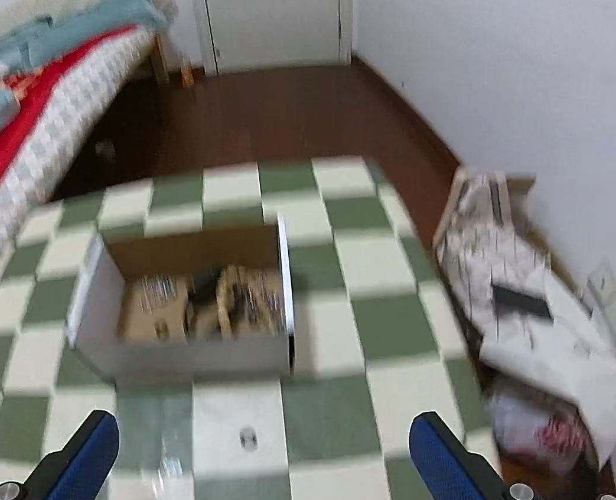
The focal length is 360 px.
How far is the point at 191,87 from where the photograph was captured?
2.00 metres

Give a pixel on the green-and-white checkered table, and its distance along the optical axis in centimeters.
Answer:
(325, 443), 26.2 centimeters

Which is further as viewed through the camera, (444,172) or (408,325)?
(444,172)

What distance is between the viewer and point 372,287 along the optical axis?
374mm

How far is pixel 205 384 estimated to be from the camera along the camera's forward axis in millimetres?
294

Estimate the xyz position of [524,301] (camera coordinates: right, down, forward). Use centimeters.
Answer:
(45.8, 8.7, 66.6)

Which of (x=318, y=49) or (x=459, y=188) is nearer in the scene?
(x=459, y=188)

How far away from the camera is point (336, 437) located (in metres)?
0.27

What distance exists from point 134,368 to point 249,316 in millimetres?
118

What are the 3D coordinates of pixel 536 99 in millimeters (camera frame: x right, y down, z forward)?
(623, -432, 787)

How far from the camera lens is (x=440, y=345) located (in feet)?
1.08

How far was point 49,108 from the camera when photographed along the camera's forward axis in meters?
0.75

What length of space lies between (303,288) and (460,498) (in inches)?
12.06

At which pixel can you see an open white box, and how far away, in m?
[183, 348], 0.256 m

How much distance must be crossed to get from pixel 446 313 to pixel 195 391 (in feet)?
0.84

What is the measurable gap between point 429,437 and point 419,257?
1.095 feet

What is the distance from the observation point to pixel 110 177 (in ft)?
4.35

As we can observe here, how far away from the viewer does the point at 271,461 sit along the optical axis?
25.0 cm

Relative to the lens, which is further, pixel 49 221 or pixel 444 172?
pixel 444 172
